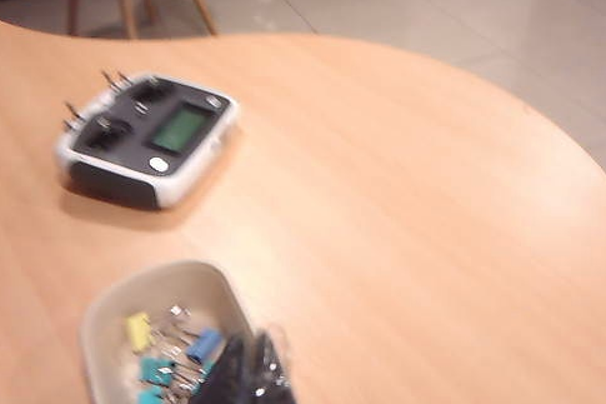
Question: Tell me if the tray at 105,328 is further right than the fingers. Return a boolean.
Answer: false

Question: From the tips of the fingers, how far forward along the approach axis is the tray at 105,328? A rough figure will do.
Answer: around 9 in

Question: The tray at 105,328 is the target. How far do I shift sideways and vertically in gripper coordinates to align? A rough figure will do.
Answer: left 6 in, then down 11 in

